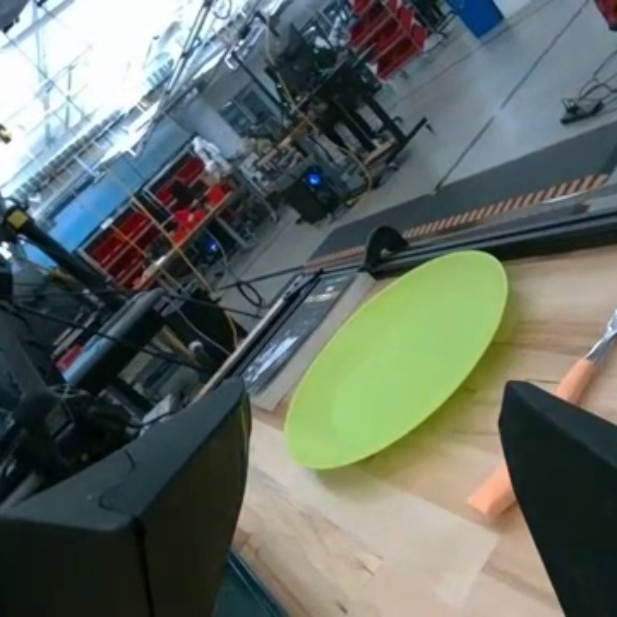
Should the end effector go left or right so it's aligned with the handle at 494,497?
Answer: right
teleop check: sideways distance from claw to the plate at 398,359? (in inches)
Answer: right: 2.1 inches
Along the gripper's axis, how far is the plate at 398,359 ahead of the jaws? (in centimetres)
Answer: 37.4 centimetres
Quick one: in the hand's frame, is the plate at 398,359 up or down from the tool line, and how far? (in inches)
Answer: down: 6.5 inches
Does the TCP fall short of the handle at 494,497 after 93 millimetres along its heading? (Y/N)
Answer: Y
